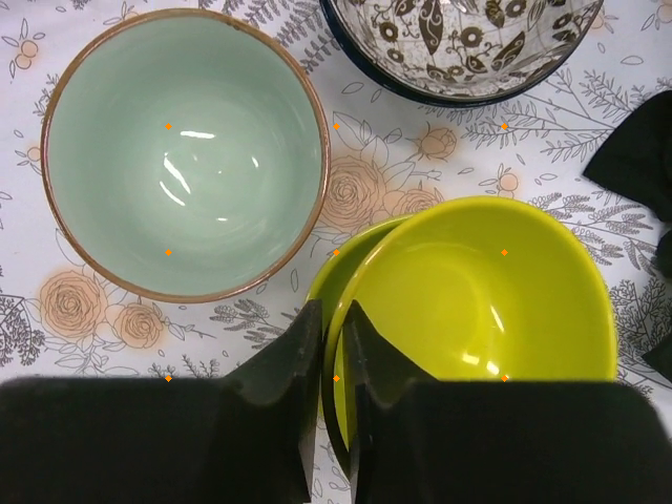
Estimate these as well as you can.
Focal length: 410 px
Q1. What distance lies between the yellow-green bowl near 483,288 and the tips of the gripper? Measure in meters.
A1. approx 0.065m

